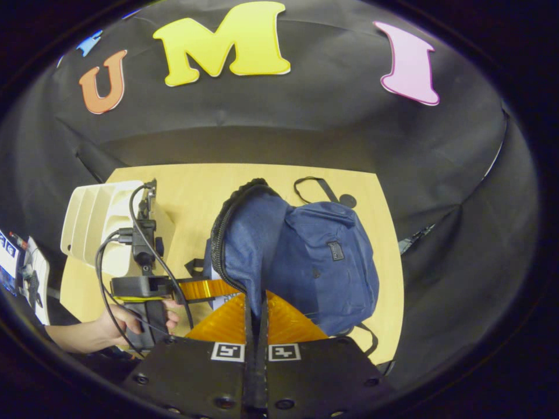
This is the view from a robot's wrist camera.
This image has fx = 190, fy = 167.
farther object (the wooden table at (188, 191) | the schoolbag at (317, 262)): the wooden table
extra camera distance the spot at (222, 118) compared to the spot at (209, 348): 16.6 inches
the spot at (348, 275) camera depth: 15.0 inches
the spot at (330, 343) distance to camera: 2.6 inches
